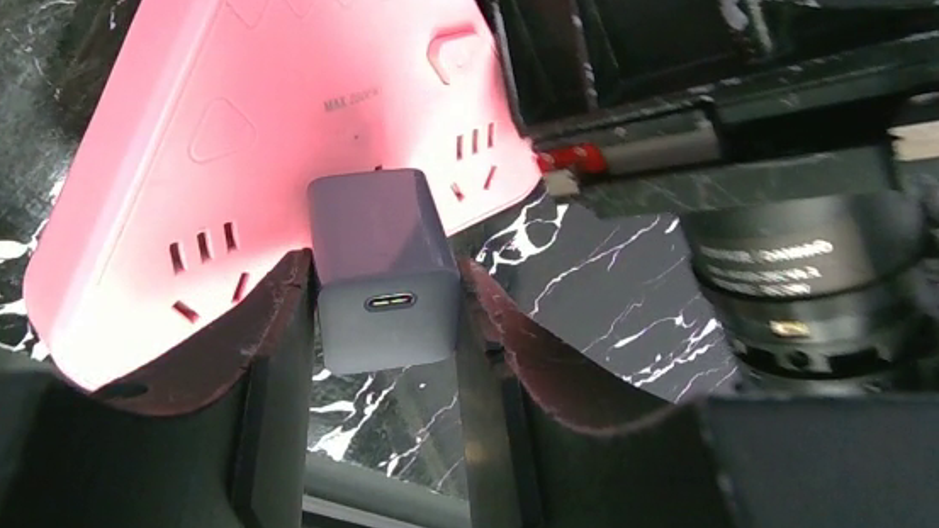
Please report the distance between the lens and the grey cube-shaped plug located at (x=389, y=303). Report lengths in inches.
Approx. 5.2 inches.
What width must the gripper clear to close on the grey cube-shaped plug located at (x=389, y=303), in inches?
Approx. 1.1 inches.
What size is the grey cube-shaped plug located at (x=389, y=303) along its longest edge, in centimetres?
Approx. 4.2 centimetres.
